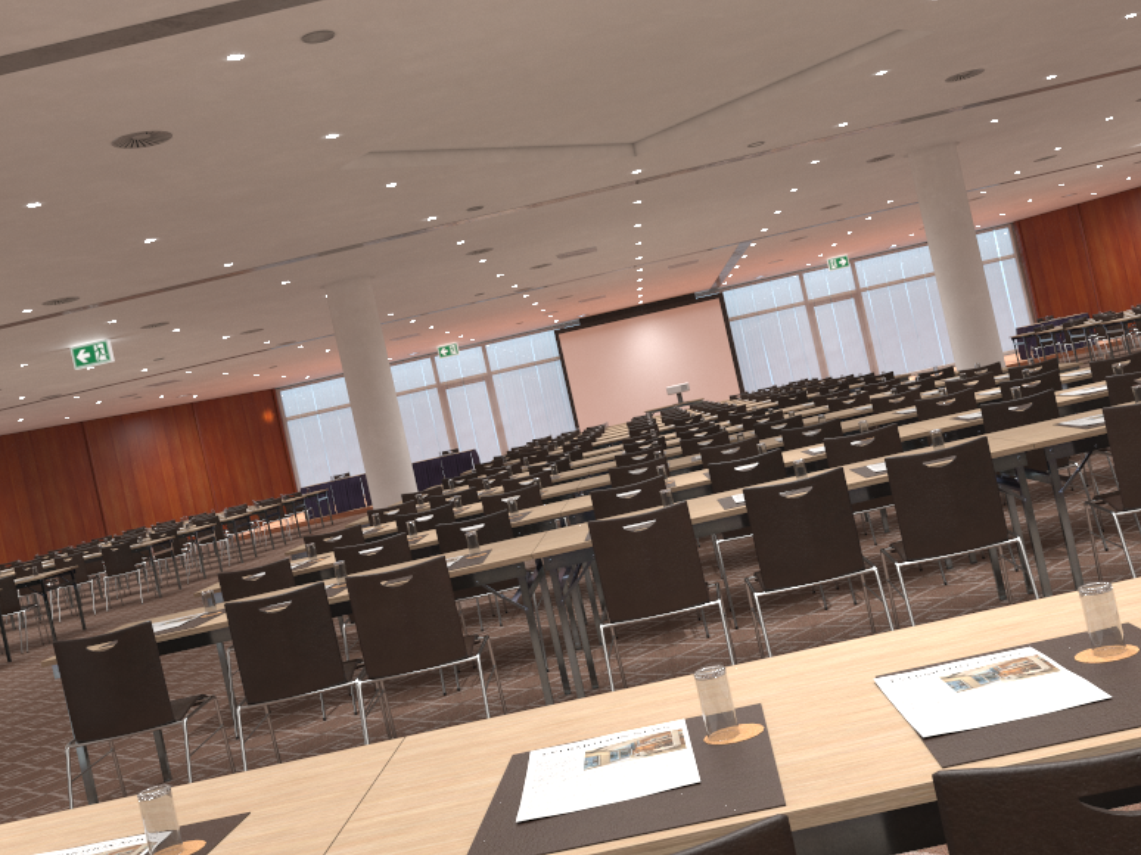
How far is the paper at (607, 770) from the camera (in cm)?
215.6
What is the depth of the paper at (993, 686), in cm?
212.4
